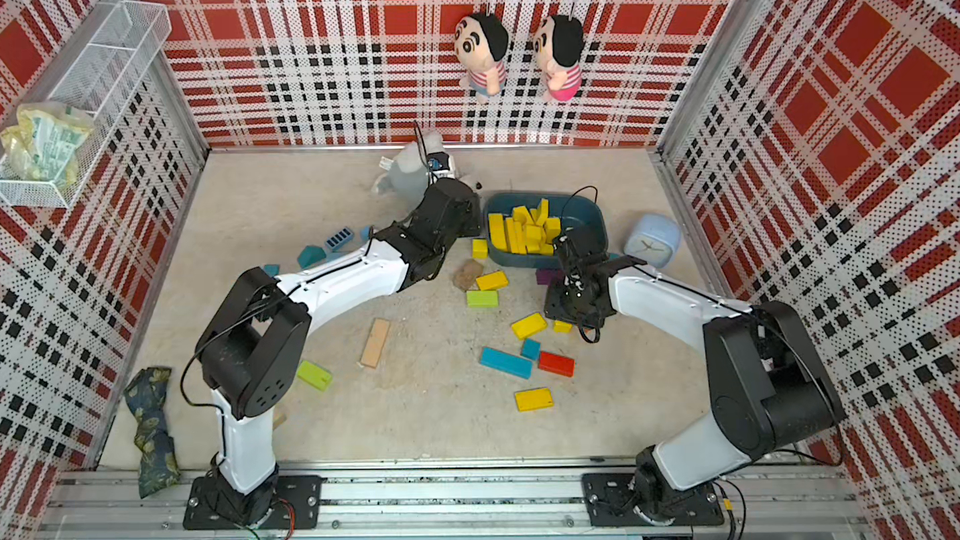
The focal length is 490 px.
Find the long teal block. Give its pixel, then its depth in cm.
(498, 360), 89.2 cm
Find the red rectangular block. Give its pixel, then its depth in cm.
(562, 367), 88.6 cm
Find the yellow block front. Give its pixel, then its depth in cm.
(535, 399), 84.6 cm
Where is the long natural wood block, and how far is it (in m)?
(371, 357), 0.892 m
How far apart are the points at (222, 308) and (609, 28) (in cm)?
92.5
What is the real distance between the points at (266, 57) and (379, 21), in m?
0.267
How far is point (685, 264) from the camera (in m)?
1.016
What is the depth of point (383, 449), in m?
0.806
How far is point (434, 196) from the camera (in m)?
0.672
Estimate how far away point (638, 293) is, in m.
0.614
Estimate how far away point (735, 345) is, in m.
0.465
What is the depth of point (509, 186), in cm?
116.6
